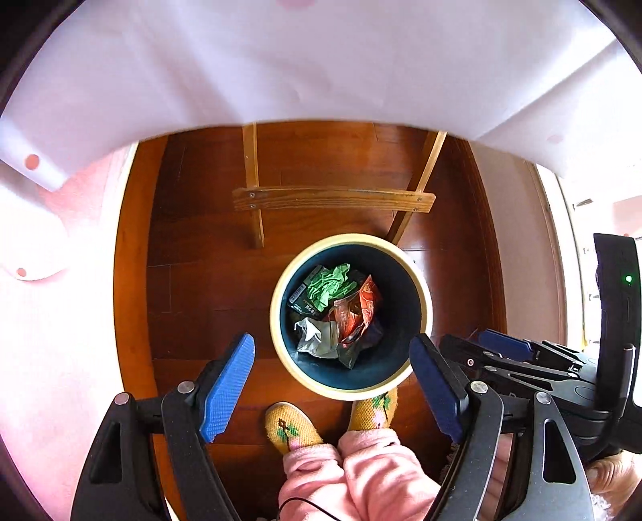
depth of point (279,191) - 43.5 centimeters
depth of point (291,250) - 60.2 centimeters
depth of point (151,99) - 6.2 centimeters
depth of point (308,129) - 65.7 centimeters
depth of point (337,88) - 7.9 centimeters
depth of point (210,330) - 54.2 centimeters
